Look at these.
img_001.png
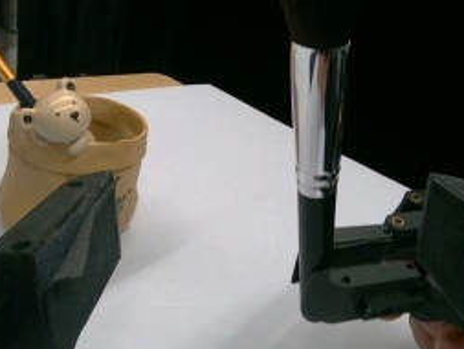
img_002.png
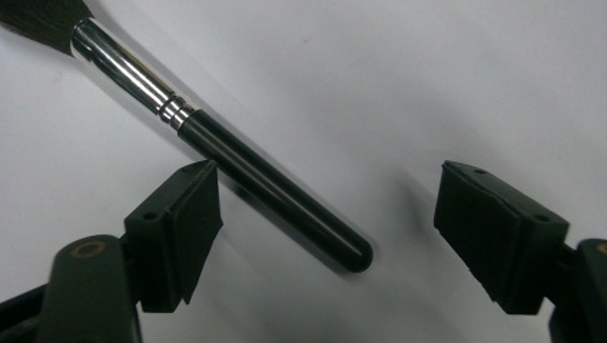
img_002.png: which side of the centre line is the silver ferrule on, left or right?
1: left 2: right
1

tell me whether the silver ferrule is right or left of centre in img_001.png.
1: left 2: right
2

